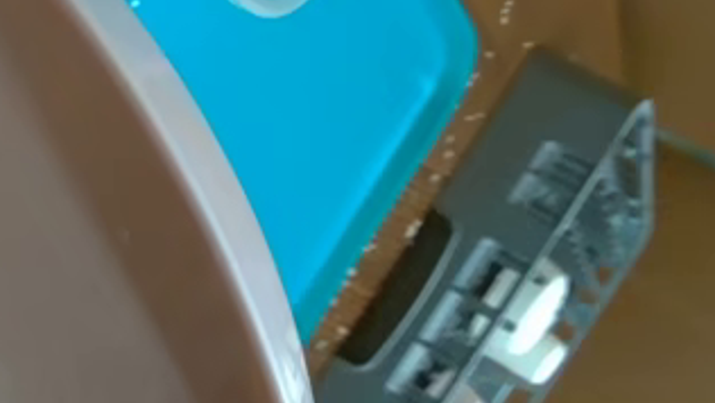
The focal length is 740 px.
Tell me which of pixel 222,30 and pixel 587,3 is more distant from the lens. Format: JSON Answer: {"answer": "pixel 587,3"}
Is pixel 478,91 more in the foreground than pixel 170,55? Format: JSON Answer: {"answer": false}
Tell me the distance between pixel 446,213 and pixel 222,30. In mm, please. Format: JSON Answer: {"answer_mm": 348}
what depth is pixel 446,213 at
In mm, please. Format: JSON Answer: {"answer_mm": 639}
